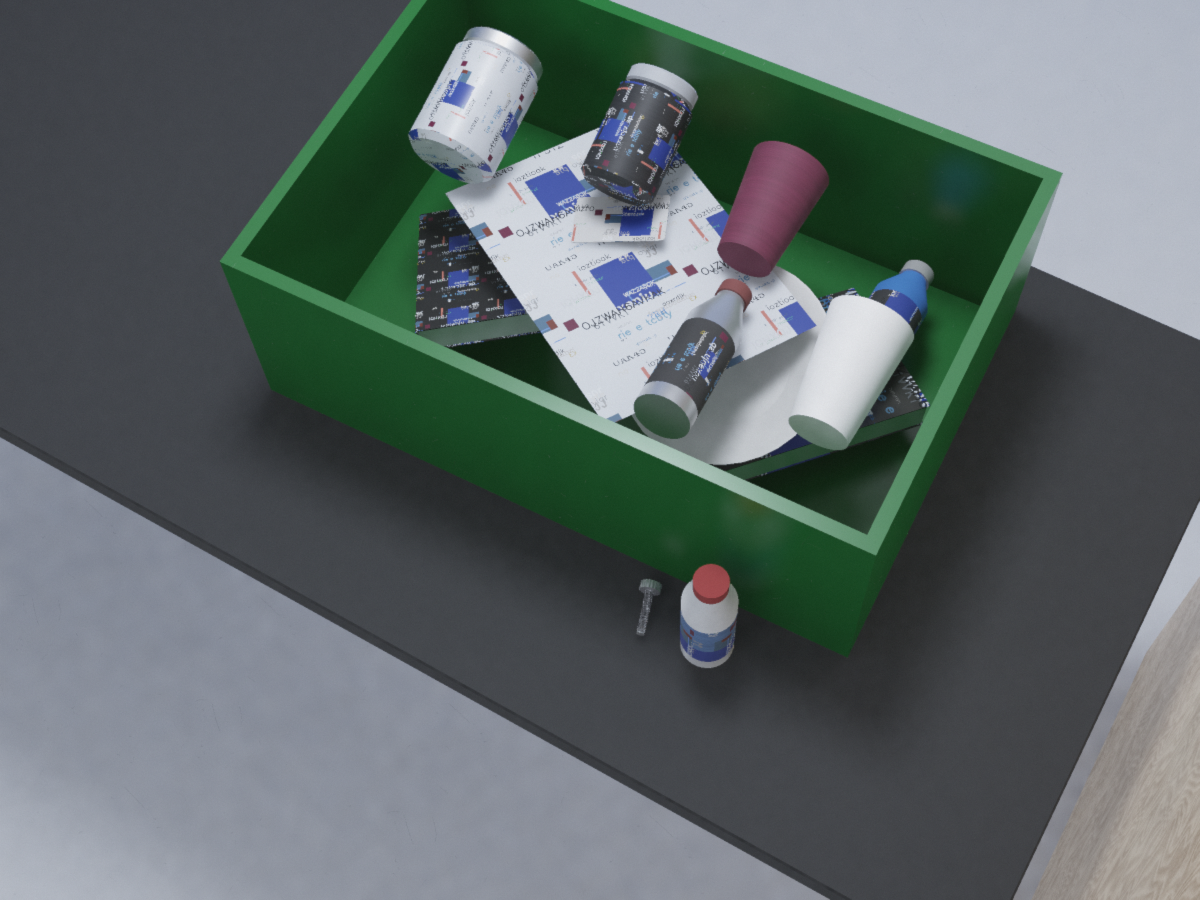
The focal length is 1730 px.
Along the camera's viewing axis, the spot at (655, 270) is 1.53m out.
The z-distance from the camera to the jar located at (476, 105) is 1.53m.
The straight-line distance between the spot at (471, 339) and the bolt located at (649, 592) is 0.28m.
